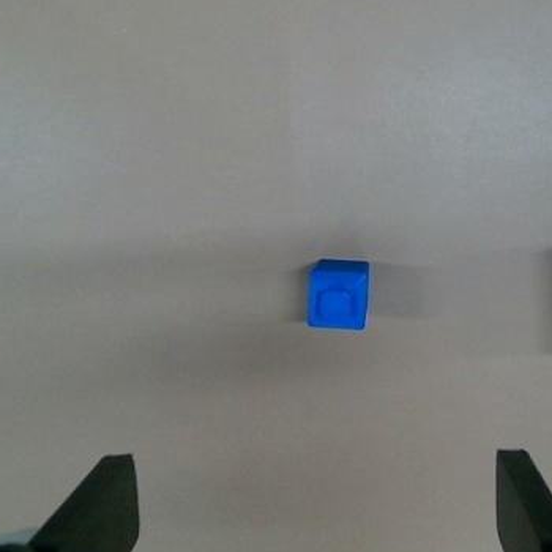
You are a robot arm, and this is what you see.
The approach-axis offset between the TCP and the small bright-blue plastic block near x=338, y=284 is 324 millimetres.
